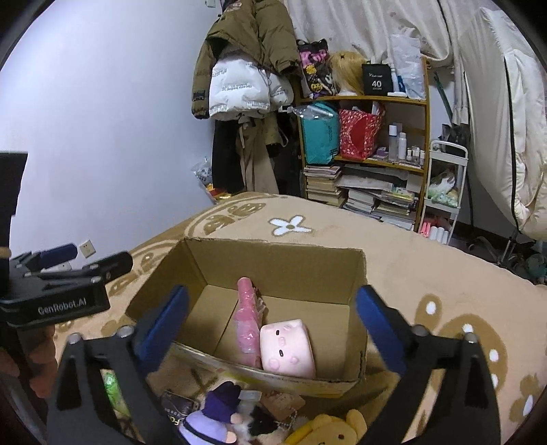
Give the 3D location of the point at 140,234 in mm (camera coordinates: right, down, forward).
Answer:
(-823, 45, 1126)

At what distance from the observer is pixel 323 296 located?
279 millimetres

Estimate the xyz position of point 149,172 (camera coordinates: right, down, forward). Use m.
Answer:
(-0.730, -0.323, 1.064)

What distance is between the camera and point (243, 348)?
205mm

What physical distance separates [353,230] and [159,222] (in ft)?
3.850

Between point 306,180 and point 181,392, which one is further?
point 306,180

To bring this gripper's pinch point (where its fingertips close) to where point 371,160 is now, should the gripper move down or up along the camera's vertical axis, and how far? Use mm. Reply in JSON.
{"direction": "up", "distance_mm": 365}

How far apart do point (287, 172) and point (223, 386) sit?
1.195 m

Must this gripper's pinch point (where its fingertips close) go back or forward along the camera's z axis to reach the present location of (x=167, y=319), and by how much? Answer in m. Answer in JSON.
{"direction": "back", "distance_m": 0.052}

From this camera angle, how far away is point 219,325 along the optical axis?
27.8 cm

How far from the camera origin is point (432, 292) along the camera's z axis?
0.867ft

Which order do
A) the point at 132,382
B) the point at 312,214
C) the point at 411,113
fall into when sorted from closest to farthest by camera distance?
the point at 132,382 → the point at 312,214 → the point at 411,113

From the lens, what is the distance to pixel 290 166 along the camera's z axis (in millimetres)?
1247

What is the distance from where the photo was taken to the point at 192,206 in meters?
1.336

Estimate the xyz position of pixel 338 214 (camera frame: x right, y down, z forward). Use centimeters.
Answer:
(16.6, -3.1, 51.5)

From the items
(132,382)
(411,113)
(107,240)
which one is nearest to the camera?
(132,382)

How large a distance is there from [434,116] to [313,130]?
0.714m

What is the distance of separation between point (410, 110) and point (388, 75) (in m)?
0.255

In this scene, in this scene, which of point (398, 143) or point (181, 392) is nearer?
point (181, 392)

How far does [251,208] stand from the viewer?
0.610 m

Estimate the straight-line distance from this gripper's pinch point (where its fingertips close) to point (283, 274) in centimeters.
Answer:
14.6

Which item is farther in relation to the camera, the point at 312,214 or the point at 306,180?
the point at 306,180

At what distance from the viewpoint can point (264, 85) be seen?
2.628 feet

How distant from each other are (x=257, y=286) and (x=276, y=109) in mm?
966

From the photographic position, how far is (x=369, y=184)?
1018mm

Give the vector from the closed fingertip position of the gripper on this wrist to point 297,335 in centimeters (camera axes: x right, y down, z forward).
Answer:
(2.5, 7.8, 7.2)

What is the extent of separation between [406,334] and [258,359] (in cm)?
18.0
